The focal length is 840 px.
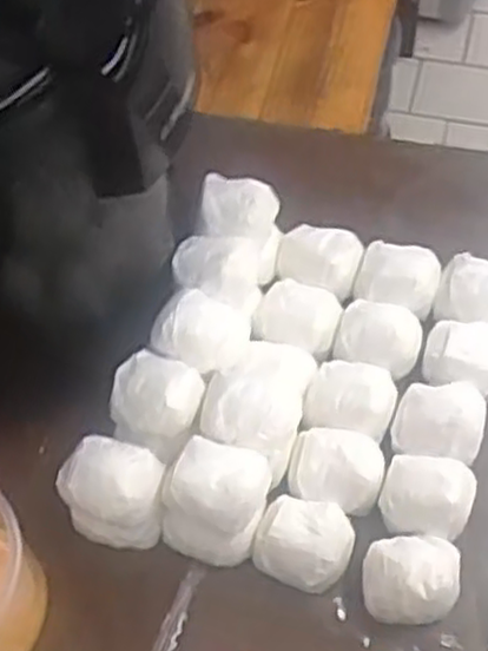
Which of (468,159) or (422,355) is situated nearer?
(422,355)

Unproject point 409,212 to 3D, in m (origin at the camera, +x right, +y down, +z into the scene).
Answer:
(0.187, -0.124, 0.965)

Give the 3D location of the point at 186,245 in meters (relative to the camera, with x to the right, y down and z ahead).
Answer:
(-0.054, -0.074, 0.842)

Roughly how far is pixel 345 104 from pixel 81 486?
26.70 inches

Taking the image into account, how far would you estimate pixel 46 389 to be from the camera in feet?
2.673

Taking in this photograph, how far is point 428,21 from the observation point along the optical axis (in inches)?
94.37

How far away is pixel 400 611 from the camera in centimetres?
67.1

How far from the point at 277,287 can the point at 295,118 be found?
422 mm

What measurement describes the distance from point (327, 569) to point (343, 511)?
0.058 meters

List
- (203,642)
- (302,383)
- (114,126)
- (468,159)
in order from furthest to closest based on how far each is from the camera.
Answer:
(468,159)
(302,383)
(203,642)
(114,126)

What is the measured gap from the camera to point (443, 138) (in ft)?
7.471

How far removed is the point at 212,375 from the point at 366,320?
169 mm

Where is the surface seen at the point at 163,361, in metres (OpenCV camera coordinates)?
(-0.073, 0.034, 0.777)

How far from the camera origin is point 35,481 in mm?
819

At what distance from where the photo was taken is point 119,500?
70.0 centimetres

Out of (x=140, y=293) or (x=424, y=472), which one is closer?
(x=424, y=472)

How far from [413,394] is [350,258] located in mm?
168

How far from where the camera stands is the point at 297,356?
2.706 feet

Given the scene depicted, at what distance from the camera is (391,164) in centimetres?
99.3

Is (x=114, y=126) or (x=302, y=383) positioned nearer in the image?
(x=114, y=126)

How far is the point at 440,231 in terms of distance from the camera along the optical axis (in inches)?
37.66

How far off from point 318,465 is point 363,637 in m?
0.157

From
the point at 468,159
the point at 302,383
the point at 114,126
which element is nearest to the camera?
the point at 114,126
